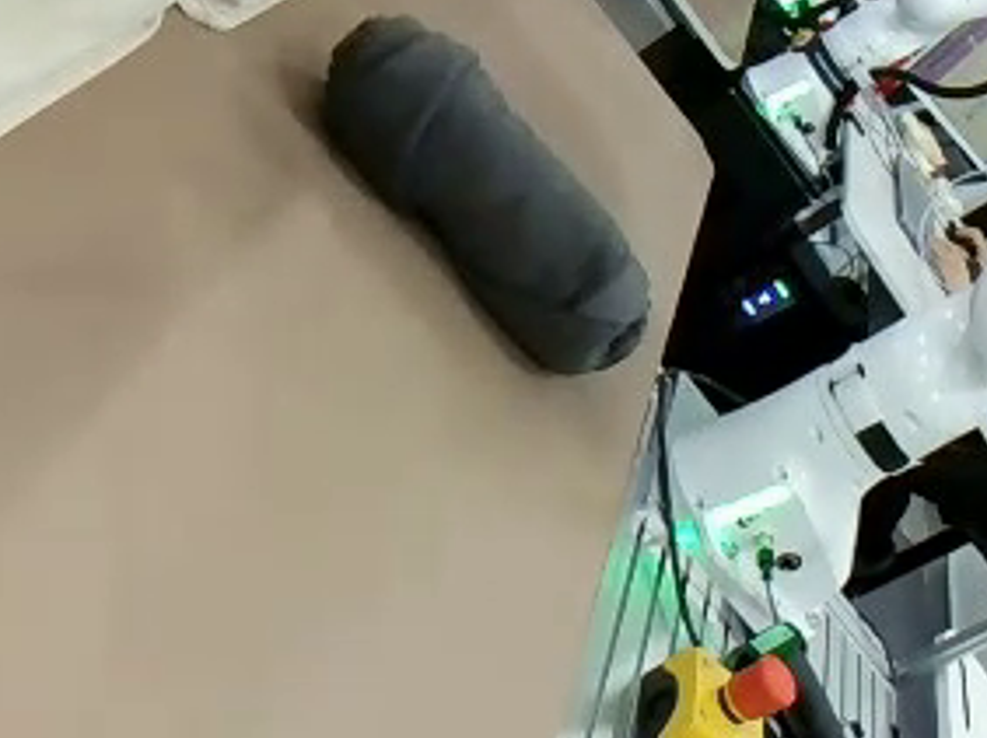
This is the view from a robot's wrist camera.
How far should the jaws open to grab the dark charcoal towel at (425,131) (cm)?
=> About 6.9 cm.
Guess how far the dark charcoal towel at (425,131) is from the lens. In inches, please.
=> I'd estimate 23.0 in.
